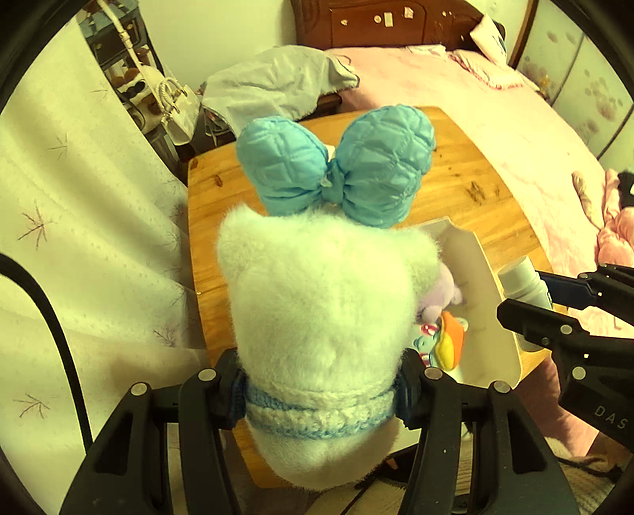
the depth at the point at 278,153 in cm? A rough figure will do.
About 8cm
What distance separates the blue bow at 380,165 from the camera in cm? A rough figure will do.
About 7cm
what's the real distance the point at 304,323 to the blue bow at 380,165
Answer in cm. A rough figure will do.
About 6cm
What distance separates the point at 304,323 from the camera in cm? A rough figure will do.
About 7cm
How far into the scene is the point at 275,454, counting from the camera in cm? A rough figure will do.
About 7cm
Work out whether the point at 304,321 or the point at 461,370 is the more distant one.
The point at 461,370
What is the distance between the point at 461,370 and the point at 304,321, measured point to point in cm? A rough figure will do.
About 33cm
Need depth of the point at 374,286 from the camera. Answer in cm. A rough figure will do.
About 7cm
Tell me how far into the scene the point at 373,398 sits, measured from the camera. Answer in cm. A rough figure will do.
About 7cm
